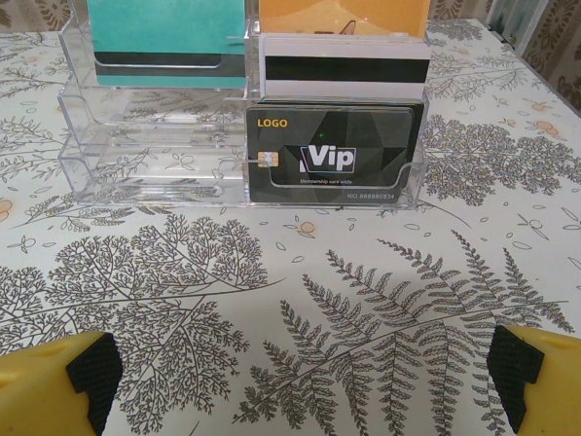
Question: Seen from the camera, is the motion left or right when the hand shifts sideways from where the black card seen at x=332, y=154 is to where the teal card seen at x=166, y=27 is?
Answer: left

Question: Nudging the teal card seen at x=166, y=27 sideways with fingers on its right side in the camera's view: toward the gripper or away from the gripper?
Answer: away from the gripper

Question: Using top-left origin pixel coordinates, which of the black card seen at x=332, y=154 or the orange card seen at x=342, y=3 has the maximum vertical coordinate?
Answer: the black card

